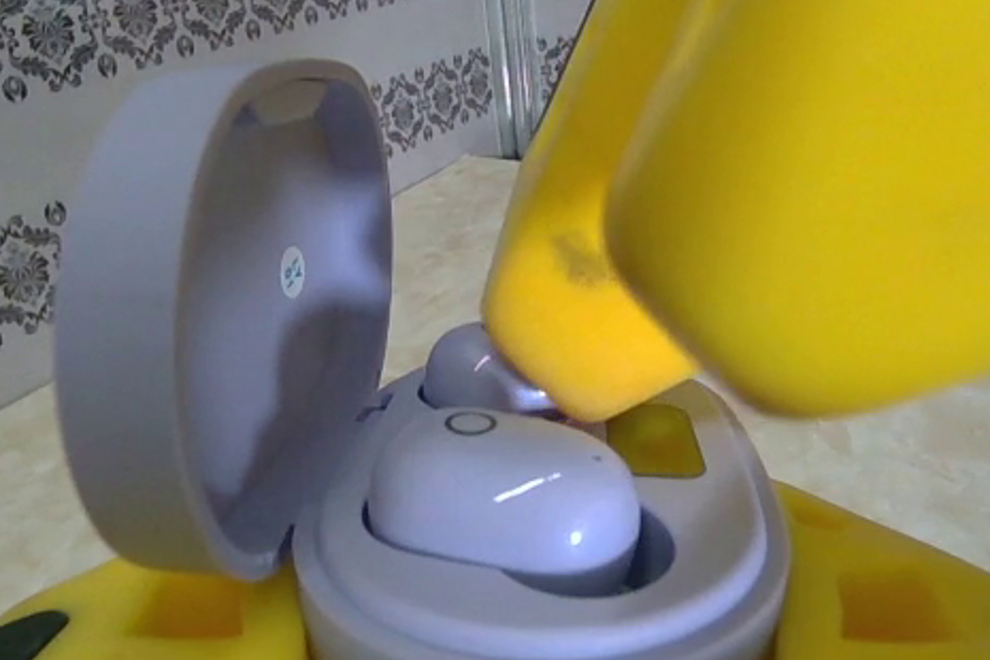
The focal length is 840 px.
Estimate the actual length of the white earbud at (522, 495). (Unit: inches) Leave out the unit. 0.9
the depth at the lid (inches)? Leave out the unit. 2.9
